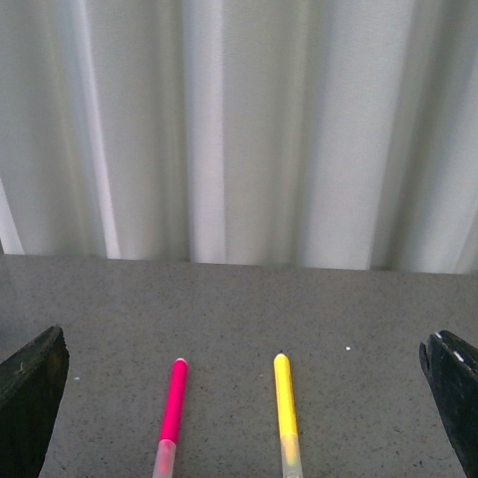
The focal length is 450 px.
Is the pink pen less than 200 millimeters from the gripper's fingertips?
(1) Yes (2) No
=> 2
